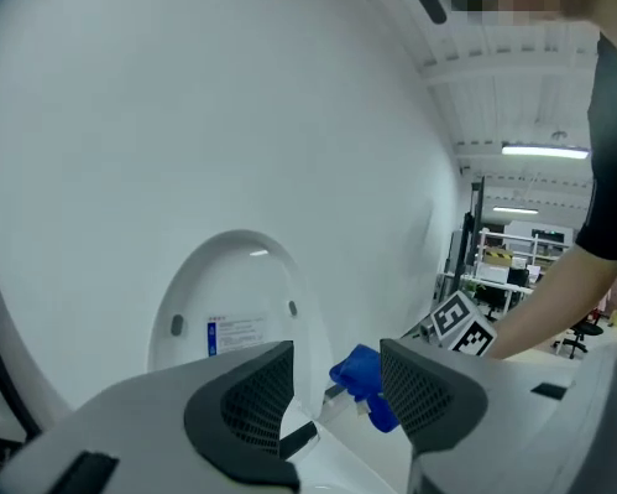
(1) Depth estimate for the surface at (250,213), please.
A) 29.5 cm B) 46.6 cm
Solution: B
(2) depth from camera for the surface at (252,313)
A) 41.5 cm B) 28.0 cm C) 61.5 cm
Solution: A
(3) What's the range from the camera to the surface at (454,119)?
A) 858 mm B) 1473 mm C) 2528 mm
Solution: B
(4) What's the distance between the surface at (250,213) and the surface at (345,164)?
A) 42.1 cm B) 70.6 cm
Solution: A
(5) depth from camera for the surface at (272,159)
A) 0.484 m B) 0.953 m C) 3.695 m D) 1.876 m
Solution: A
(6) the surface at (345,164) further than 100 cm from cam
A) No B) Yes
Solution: A
